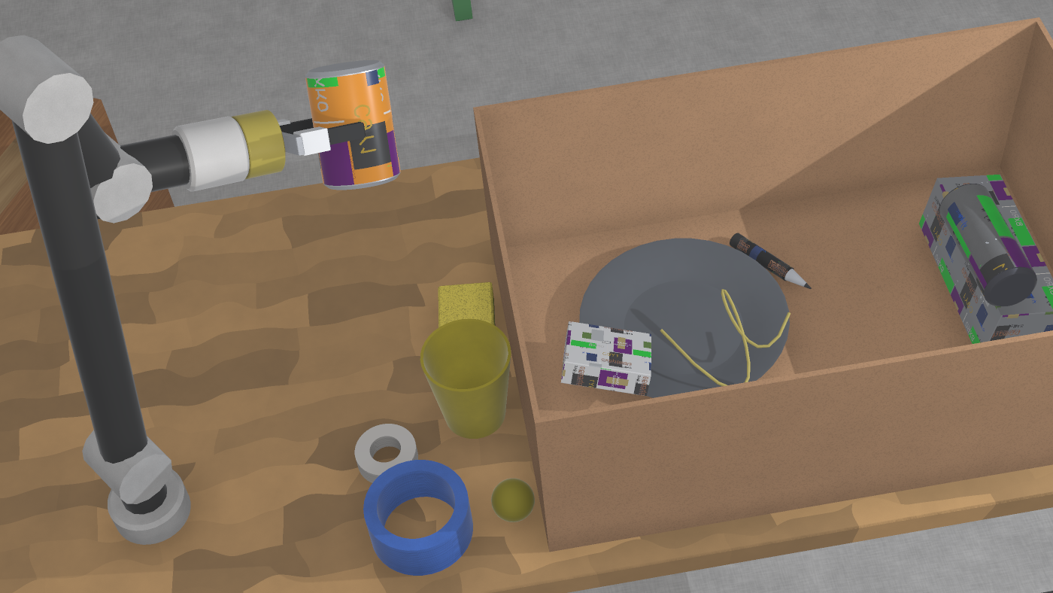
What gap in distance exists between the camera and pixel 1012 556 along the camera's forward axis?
231.3 centimetres

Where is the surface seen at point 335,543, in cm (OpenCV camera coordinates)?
(-18.8, 24.3, 147.1)

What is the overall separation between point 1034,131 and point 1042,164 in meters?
0.037

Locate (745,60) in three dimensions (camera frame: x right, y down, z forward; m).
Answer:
(0.451, -0.485, 3.068)

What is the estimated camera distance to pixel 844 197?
1712 millimetres

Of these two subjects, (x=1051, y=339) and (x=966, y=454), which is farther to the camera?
(x=966, y=454)

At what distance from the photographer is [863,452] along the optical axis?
1400mm

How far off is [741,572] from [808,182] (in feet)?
2.773

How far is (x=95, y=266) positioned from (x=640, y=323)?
0.612m

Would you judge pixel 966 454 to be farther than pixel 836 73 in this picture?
No

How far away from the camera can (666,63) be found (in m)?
3.079

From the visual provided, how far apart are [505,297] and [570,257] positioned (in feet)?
0.675

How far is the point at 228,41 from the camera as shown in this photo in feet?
10.561

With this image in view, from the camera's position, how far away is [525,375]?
131.8 cm

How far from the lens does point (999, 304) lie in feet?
4.830

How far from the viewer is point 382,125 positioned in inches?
54.28

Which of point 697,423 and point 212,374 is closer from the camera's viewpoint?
point 697,423
